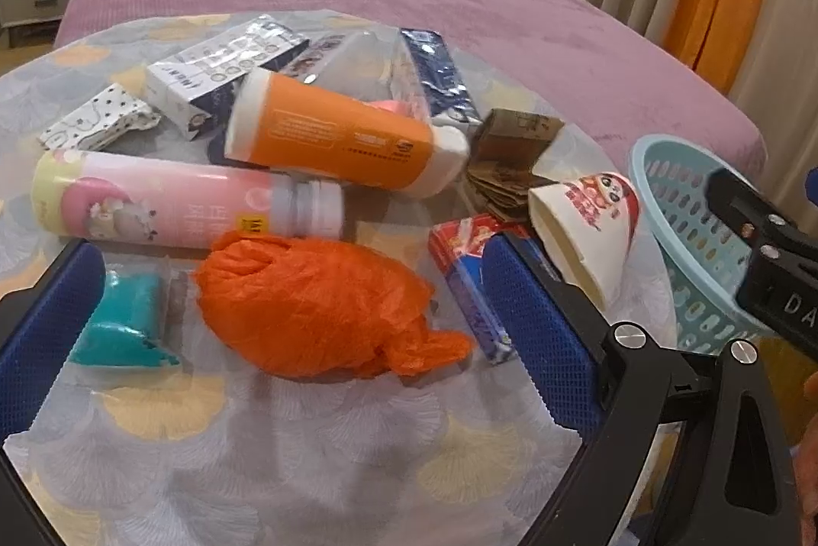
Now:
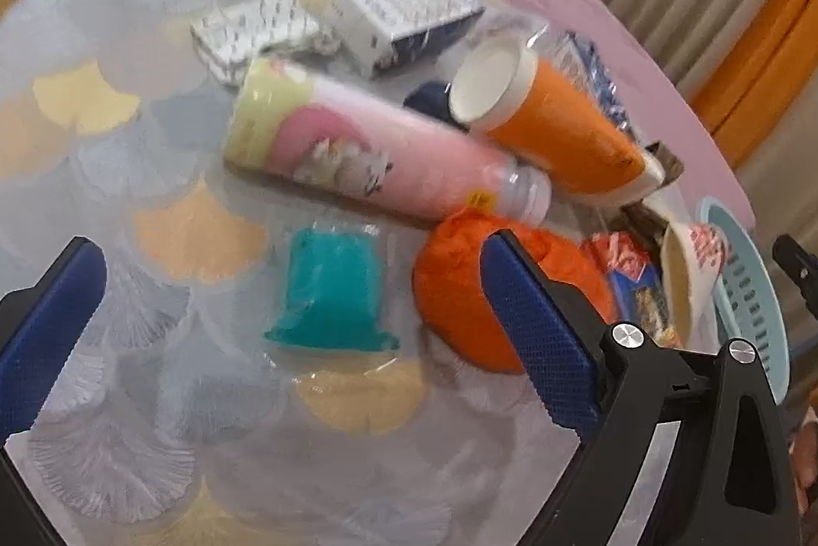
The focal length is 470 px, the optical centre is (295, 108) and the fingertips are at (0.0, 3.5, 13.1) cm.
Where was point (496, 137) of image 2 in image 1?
[258, 163]
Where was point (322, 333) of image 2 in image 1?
[107, 353]
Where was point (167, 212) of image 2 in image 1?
[13, 280]
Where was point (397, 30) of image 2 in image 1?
[201, 90]
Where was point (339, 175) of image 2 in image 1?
[118, 228]
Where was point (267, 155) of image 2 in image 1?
[64, 225]
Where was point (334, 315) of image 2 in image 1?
[110, 338]
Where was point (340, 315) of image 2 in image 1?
[115, 338]
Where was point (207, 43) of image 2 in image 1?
[50, 147]
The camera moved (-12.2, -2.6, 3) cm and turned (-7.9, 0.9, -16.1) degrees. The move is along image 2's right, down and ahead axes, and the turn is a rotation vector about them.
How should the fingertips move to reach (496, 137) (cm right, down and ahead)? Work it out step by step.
Match in image 1: (258, 163)
Lens distortion: small
Corrected for the turn = (258, 163) rotated by (7.9, -0.9, 16.1) degrees = (246, 85)
Disparity in x = 246 - 496 = -250 px
Pixels from centre = 246 - 295 = -49 px
Depth = (focal length * move right - pixels from centre * move ahead) / disparity = (470 * (-12.2) - (-49) * 3) / (-250) = (-5734 - (-147)) / (-250) = -5587 / (-250) = 22.3 cm
Right of the camera: about 10.2 cm
Down from the camera: about 1.5 cm
Offset = (right, down, depth) - fingertips = (10.2, 1.5, 22.3) - (0.0, 3.5, 13.1) = (10.2, -2.0, 9.2) cm
Would the fingertips close on that exact spot? no
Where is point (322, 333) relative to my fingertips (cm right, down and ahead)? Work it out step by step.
Match in image 1: (107, 353)
Lens distortion: too large to triangulate
Estimated depth: about 15.8 cm
Right of the camera: about 1.0 cm
Down from the camera: about 8.2 cm
Offset = (right, down, depth) - fingertips = (1.0, 8.2, 15.8) - (0.0, 3.5, 13.1) = (1.0, 4.7, 2.7) cm
Would the fingertips close on that exact spot? no
